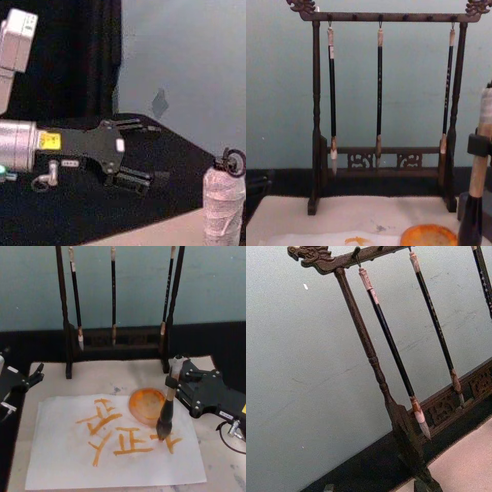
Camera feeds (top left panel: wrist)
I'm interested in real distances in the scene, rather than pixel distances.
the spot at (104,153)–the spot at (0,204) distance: 21.7 centimetres
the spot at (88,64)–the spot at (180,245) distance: 68.6 centimetres
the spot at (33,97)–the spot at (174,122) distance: 39.1 centimetres
